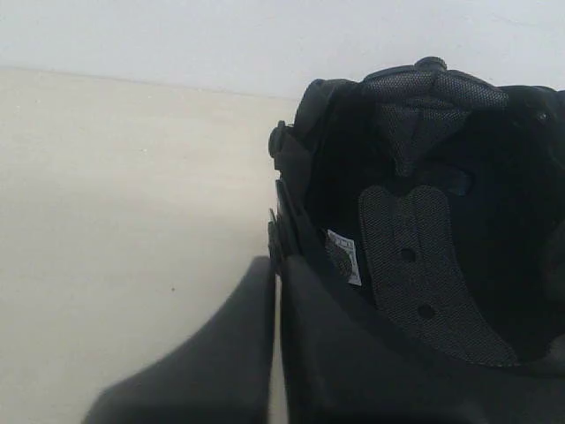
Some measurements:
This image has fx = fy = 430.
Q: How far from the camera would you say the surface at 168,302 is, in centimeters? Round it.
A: roughly 36 cm
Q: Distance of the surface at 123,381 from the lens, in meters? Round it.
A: roughly 0.30 m
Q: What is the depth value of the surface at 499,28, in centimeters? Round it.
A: roughly 66 cm
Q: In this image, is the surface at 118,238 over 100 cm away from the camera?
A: nope
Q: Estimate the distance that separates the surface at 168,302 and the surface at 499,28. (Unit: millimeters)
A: roughly 613 mm
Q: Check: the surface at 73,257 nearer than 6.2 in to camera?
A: nope
